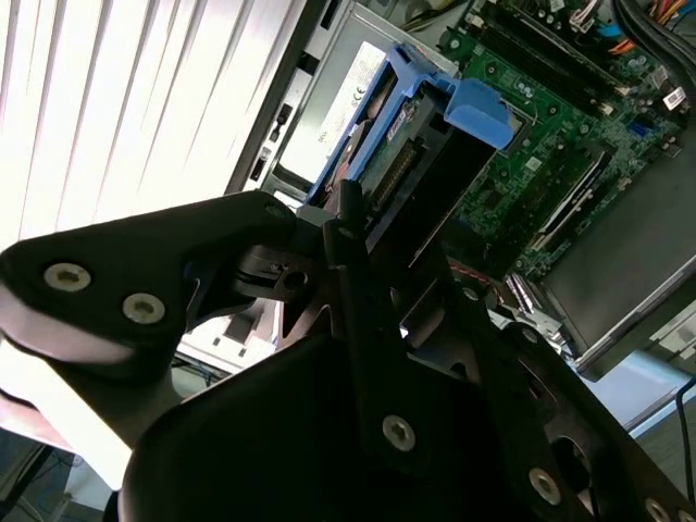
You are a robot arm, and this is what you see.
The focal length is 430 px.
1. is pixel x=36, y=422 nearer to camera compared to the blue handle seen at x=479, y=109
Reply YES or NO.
YES.
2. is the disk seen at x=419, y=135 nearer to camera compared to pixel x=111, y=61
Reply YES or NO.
YES.
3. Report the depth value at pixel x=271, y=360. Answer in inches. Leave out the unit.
3.1
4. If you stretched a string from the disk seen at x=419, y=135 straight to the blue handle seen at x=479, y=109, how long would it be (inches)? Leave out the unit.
0.8
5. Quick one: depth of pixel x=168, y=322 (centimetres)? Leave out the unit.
7.1
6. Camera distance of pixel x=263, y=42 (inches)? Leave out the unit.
16.4
